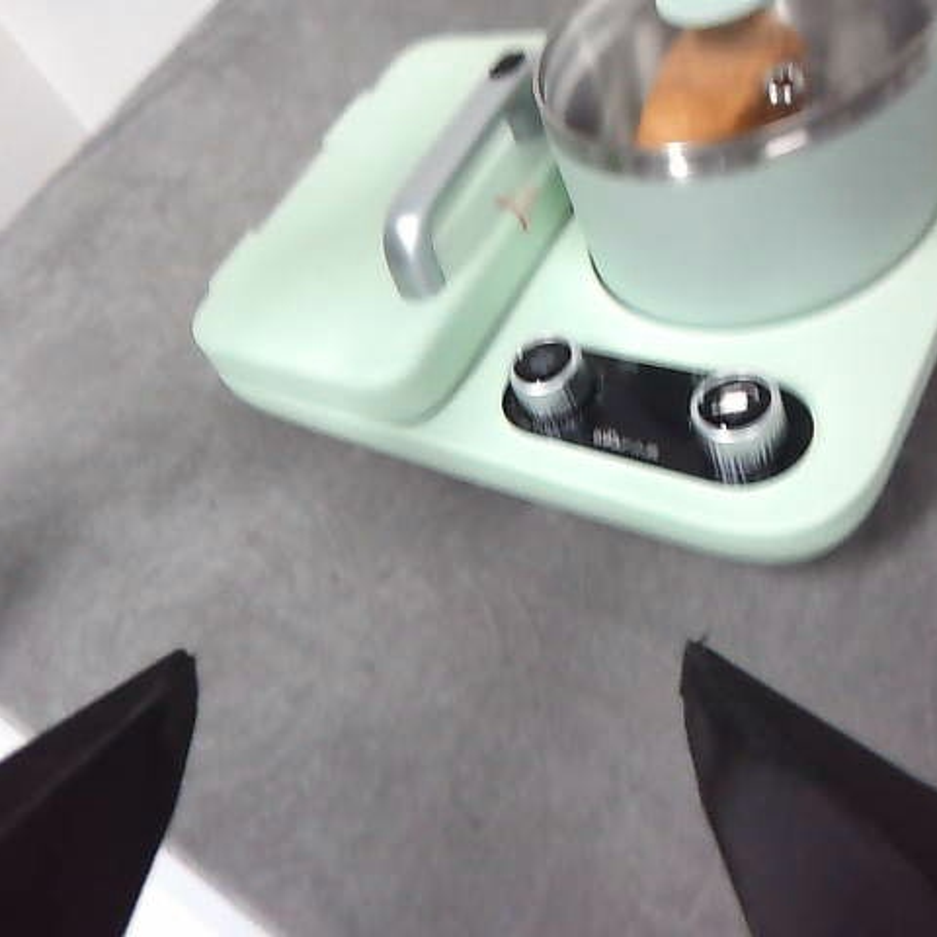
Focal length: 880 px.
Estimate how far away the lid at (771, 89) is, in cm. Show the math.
Real span: about 14.0 cm
Edges: (535, 89), (902, 89)
Apparent span = 902 - 535 = 367 px
Depth = focal length * real span / apparent span = 880 * 14.0 / 367 = 33.6 cm
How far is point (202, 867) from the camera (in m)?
0.394
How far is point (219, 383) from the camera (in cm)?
59.3
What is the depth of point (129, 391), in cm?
62.8
